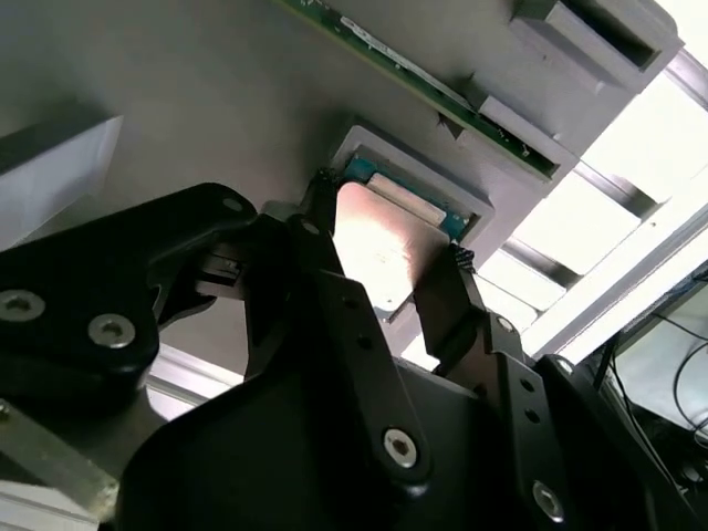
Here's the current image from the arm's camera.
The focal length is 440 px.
From the look of it, the long narrow green memory stick at (426, 85) is 12.2 cm from the camera.
The spot at (470, 220) has a depth from the camera of 15.4 cm.
The range offset of the spot at (644, 217) beyond the spot at (644, 27) is 6.2 cm.
Measured from the camera, the spot at (399, 204) is 14.6 cm away.
